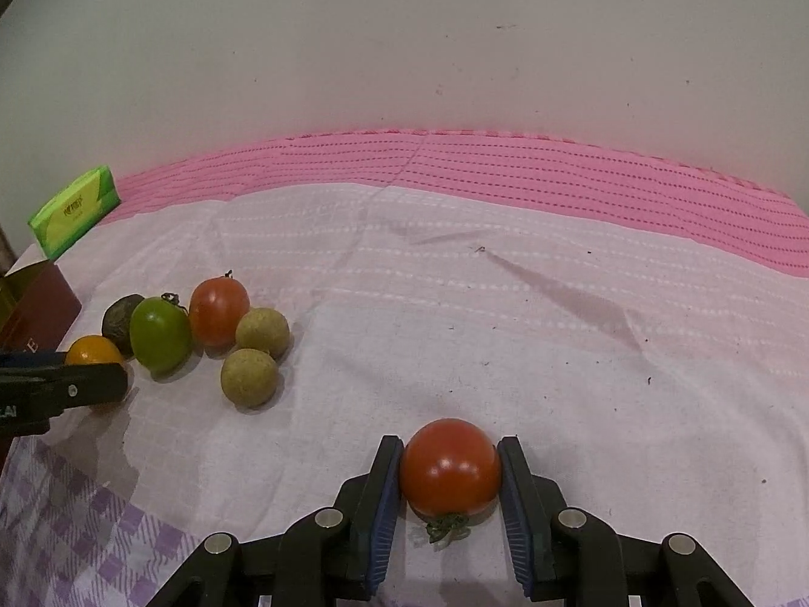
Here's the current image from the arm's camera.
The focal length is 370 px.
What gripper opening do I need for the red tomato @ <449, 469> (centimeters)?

Maybe 2.9 cm.

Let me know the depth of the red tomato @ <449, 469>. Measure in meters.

0.098 m, roughly.

